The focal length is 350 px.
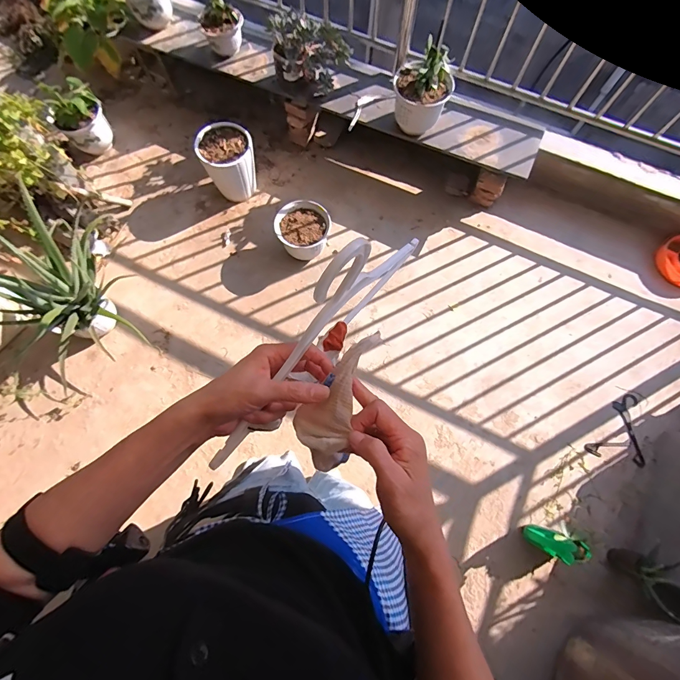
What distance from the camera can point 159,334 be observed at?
5.097 feet

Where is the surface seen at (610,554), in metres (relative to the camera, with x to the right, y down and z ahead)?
(0.960, 0.761, 1.237)

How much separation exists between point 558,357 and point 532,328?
0.539 feet

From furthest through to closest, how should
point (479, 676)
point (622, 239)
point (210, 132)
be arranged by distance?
point (622, 239) → point (210, 132) → point (479, 676)

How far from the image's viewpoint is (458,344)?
150.7 centimetres

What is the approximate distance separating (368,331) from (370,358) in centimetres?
12.8

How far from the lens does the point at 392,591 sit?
419mm

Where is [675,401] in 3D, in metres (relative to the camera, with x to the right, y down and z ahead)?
(1.383, 0.253, 1.438)

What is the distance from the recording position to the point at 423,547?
0.294 meters

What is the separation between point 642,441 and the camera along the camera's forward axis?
1365mm

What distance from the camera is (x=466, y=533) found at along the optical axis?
1.283 metres

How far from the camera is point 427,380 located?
1462 mm

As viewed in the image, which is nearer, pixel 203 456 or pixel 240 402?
pixel 240 402

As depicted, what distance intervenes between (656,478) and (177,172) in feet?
8.193

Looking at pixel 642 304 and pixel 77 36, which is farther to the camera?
pixel 77 36

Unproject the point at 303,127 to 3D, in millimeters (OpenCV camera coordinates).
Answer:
(-181, -1055, 1730)

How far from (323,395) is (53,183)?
1846 mm

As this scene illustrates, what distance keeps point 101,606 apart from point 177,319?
1522 mm

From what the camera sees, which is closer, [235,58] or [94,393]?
[94,393]

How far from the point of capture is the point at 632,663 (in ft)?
2.874

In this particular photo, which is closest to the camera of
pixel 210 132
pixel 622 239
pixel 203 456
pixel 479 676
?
pixel 479 676

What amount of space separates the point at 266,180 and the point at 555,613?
7.178 feet

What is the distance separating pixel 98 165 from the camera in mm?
1849
